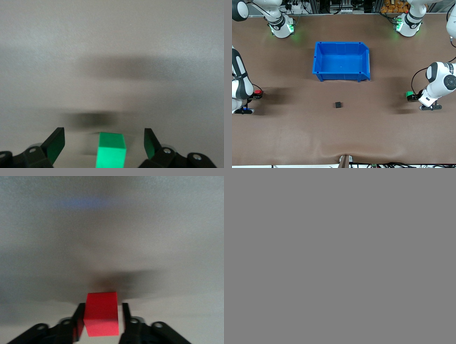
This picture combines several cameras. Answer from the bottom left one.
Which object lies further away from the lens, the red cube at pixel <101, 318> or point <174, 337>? It would be the red cube at pixel <101, 318>.
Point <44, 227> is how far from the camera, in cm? It's about 11.3 centimetres away.
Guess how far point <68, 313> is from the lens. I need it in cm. It's roughly 18.1 centimetres from the lens.
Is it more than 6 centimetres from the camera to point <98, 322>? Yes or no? yes
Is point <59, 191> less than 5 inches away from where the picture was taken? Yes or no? yes
